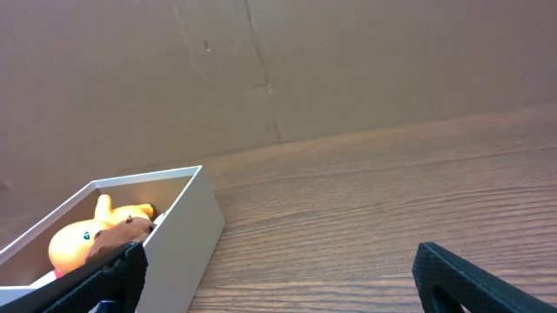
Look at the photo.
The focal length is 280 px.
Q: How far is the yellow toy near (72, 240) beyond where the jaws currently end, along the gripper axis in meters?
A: approximately 0.163 m
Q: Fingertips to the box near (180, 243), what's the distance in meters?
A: approximately 0.242 m
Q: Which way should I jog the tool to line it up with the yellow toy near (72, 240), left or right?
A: left
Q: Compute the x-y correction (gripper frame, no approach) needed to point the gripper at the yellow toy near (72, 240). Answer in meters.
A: 0.221 m left, then 0.138 m down
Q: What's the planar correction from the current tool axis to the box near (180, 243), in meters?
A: 0.104 m left, then 0.143 m down
